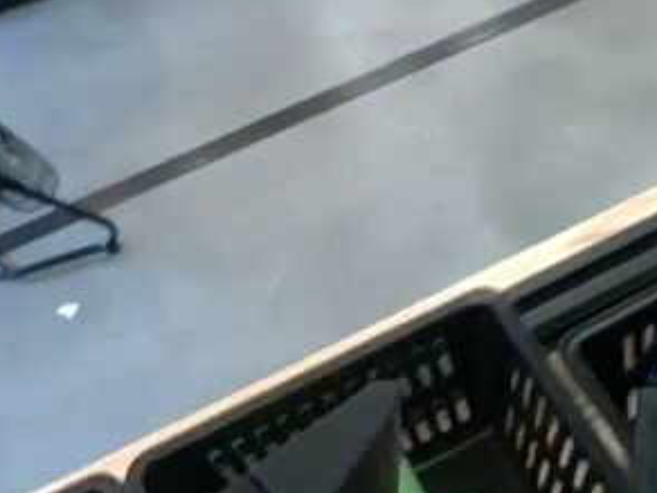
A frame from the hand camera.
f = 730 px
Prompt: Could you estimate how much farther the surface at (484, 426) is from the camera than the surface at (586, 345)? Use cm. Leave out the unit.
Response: 3.9

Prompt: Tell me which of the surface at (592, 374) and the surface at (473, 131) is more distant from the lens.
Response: surface at (473, 131)

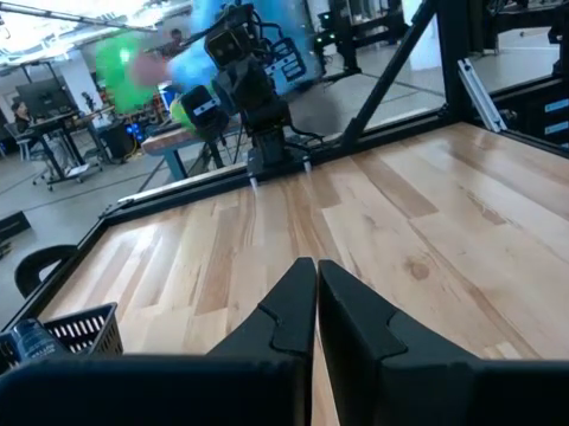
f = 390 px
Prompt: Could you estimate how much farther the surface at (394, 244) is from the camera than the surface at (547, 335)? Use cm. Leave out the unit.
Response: 15.7

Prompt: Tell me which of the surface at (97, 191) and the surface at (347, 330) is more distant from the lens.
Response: surface at (97, 191)

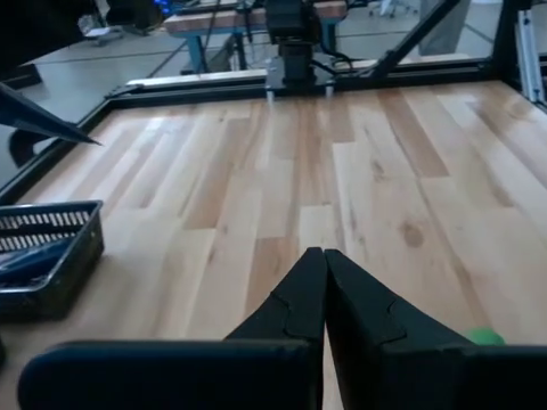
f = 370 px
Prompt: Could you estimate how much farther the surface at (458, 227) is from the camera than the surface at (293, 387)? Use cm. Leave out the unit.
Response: 31.3

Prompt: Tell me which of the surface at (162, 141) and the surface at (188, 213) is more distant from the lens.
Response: surface at (162, 141)

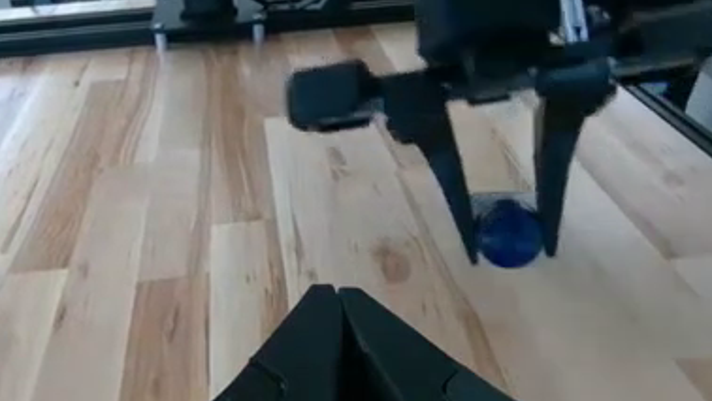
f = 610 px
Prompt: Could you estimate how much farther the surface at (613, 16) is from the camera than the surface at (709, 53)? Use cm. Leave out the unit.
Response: 47.9

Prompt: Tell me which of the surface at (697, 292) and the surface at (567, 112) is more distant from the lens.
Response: surface at (697, 292)

